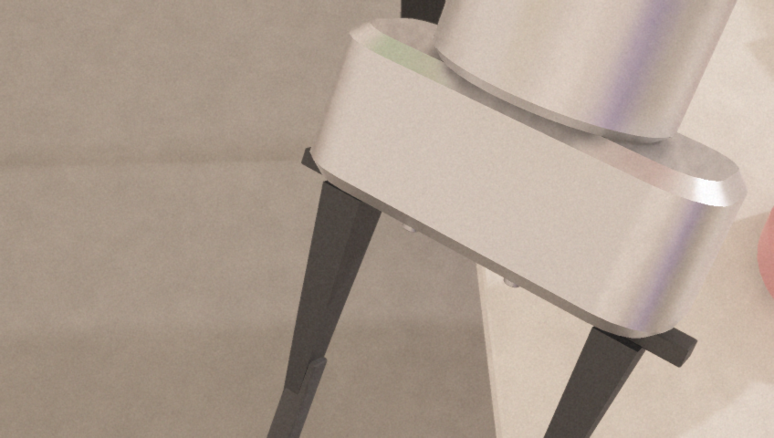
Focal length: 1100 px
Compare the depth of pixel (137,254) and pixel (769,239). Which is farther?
pixel (137,254)
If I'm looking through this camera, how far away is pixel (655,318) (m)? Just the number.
0.289
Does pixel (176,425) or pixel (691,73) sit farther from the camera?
pixel (176,425)
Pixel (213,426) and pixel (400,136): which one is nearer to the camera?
pixel (400,136)
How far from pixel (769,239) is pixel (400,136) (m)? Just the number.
0.505
